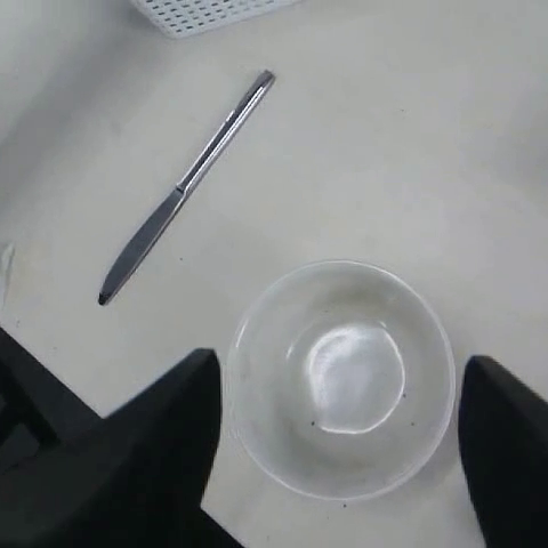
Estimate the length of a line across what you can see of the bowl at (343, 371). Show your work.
Actual size ≈ 12.5 cm
Edges: (341, 260), (341, 499)
Size in pixels = 499 − 260 = 239 px
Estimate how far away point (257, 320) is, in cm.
32.7
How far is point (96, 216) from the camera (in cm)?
43.1
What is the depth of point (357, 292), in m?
0.339
